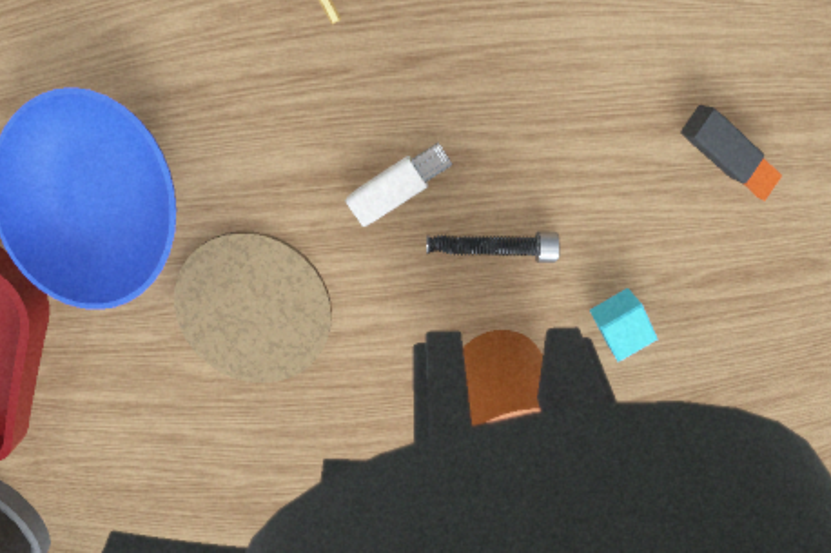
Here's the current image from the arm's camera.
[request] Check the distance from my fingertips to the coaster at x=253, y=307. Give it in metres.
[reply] 0.218 metres
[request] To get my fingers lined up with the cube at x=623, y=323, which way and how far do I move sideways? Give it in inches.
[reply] right 3.4 inches
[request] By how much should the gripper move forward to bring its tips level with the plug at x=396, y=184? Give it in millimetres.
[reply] 169 millimetres
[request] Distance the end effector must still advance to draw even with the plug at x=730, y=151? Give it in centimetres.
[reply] 16.8 centimetres
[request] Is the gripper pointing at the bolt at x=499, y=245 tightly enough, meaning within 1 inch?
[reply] no
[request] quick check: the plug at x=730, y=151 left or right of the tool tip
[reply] right
